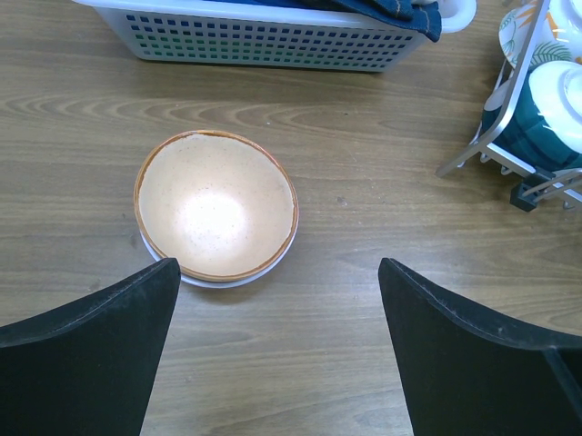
How far apart, point to point, are the spot at <59, 125> and the spot at <440, 54>, in cm? A rough figure will do. -> 42cm
Could you check which is nearer to the camera, the spot at <440, 54> or the spot at <174, 212>? -> the spot at <174, 212>
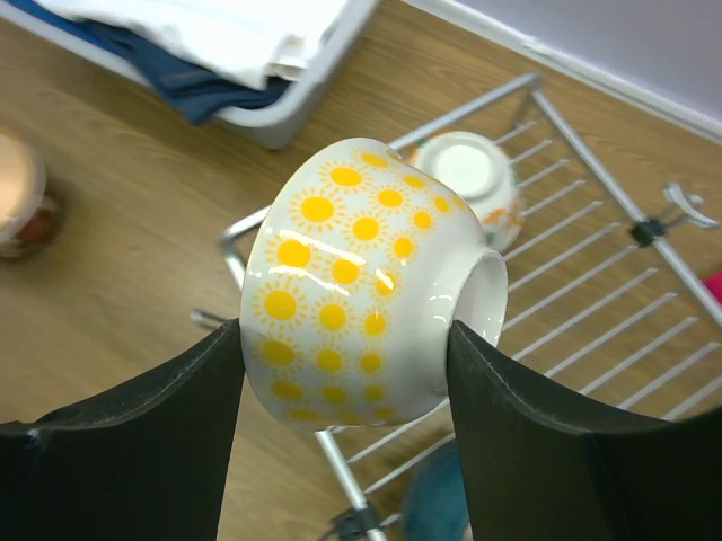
How far apart, point to point, are the spot at <167, 55> and the spot at <73, 382>, in cm? A rough figure will do. -> 29cm
Could you check which is nearer to the camera, the spot at <84, 159> or the spot at <274, 366>? -> the spot at <274, 366>
